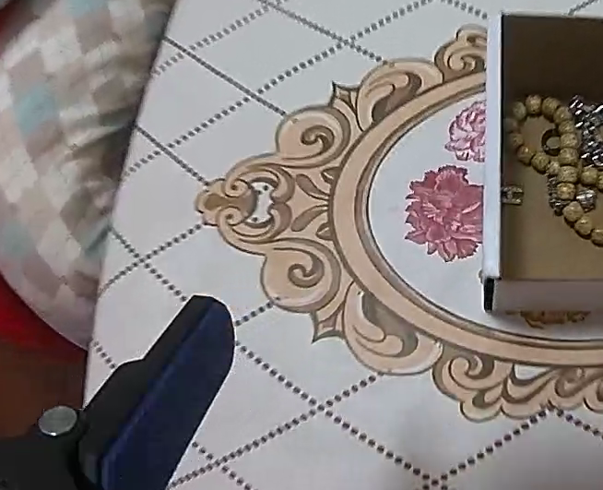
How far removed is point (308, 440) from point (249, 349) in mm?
53

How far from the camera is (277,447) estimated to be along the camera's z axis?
265mm

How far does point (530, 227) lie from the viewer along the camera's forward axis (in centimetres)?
25.5

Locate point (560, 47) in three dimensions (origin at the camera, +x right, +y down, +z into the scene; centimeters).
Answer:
(11.6, -8.9, 22.7)

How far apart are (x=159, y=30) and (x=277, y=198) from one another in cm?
19.2

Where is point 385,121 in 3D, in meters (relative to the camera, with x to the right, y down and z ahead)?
(0.044, -0.066, 0.295)

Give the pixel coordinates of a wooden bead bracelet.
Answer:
(535, 145)

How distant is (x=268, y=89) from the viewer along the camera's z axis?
1.055ft

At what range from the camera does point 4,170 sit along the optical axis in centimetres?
33.4

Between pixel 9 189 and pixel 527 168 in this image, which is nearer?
pixel 527 168

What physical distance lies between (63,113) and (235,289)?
0.576 ft

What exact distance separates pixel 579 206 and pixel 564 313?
5.1 cm

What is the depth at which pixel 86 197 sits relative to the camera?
0.357 m

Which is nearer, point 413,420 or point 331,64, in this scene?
point 413,420

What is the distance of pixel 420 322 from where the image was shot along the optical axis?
0.261m

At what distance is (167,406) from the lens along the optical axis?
0.311 ft

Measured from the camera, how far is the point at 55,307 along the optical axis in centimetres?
37.2

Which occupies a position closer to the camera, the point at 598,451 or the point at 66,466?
the point at 66,466
